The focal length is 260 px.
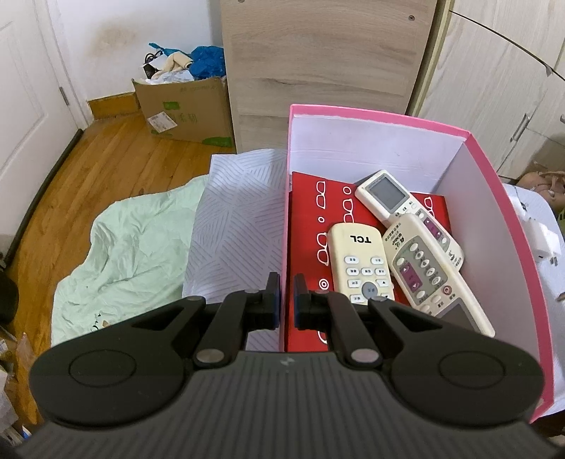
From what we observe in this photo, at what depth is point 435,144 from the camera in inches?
9.93

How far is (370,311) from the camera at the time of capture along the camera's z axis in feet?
0.281

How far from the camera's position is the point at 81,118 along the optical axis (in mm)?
935

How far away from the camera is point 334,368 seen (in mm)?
55

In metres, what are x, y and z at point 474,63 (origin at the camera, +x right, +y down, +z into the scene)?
(0.426, -0.352, 0.404)

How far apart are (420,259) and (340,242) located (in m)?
0.076

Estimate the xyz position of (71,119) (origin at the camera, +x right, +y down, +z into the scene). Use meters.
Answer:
(-1.027, -0.473, 0.872)

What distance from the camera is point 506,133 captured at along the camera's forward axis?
534 millimetres

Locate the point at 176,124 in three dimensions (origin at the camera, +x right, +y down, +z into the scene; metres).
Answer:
(-0.377, -0.322, 0.801)

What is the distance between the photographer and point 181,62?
729 mm

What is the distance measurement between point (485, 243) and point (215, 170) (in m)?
0.327

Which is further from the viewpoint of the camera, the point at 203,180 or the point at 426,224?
the point at 203,180

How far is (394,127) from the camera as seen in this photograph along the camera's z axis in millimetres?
242

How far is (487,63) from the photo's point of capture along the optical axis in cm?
39.2

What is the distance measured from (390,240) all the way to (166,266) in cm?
52.9

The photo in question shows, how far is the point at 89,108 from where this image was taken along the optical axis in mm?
966

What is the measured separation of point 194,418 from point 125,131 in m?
1.211

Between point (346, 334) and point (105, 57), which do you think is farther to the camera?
point (105, 57)

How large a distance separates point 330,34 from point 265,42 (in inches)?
5.61

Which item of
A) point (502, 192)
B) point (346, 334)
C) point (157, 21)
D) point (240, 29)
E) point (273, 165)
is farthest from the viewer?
point (157, 21)

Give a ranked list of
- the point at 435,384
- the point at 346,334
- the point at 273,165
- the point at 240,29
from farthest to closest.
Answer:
the point at 240,29, the point at 273,165, the point at 346,334, the point at 435,384

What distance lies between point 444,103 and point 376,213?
473 millimetres

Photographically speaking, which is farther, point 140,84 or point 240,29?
point 140,84
